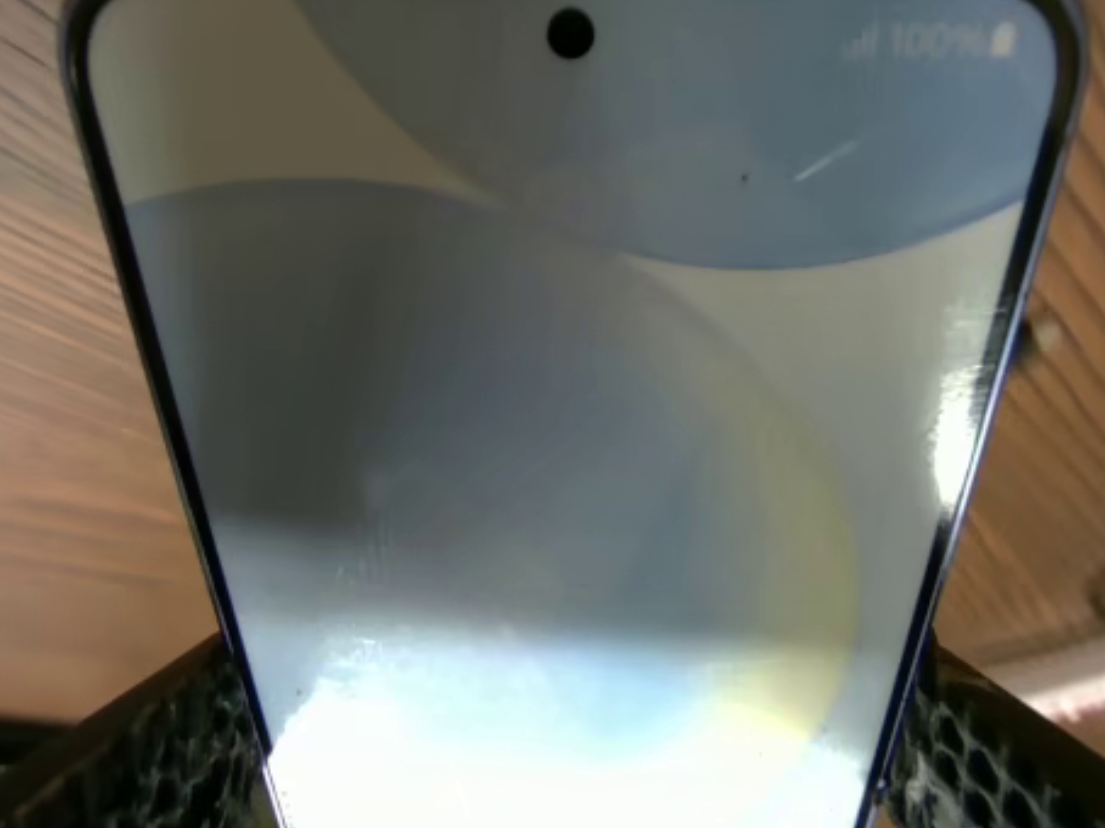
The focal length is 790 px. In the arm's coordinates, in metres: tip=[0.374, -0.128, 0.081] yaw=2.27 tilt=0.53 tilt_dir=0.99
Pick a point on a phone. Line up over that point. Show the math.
Phone: pixel (575, 227)
Where the gripper would land: (583, 680)
Gap right in the image: about 0.002 m
Gap up in the image: about 0.054 m
Image right, in the arm's axes = (cos(yaw), sin(yaw)) = (cos(2.27), sin(2.27)) = (-0.644, 0.765)
Image up, in the arm's axes = (-sin(yaw), cos(yaw)) = (-0.765, -0.644)
Move = gap right * image right + gap up * image up = 0.002 * (-0.644, 0.765) + 0.054 * (-0.765, -0.644) = (-0.043, -0.033) m
Goal = tip + move = (0.374, -0.128) + (-0.043, -0.033) = (0.331, -0.161) m
Distance to move = sqrt((-0.043)^2 + (-0.033)^2) = 0.054 m
Lined up before moving (within 0.02 m)? 0.054 >= 0.02, so no
